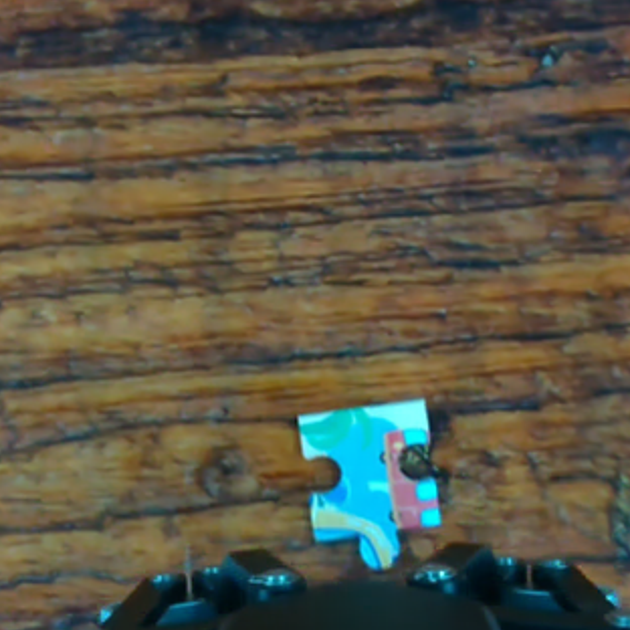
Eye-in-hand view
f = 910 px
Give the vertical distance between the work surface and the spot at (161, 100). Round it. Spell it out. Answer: Zero centimetres
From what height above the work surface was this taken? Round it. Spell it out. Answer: Twenty-nine centimetres
